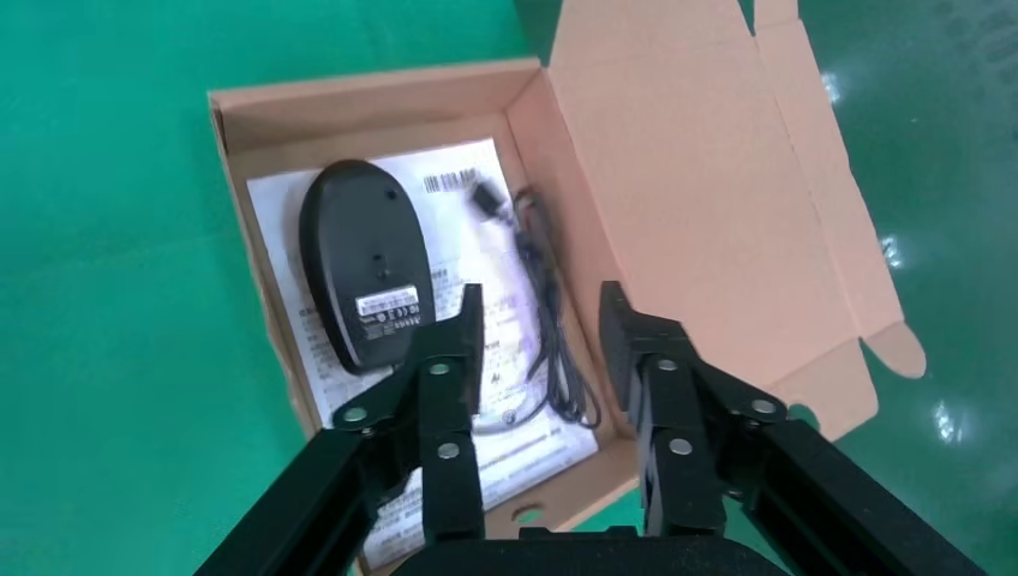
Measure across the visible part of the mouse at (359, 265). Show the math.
Actual size ~ 5.7 cm
Endpoints: (308, 281), (424, 246)
Size in pixels = sqrt((424 - 308)**2 + (281 - 246)**2) = 121 px
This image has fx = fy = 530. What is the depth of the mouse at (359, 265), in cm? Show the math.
Distance = focal length * actual size / size in pixels = 530 * 5.7 / 121 = 25.0 cm
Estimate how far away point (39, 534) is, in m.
0.207
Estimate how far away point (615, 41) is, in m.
0.311
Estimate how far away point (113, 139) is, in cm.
24.3
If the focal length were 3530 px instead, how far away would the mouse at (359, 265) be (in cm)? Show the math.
Distance = focal length * actual size / size in pixels = 3530 * 5.7 / 121 = 166.3 cm
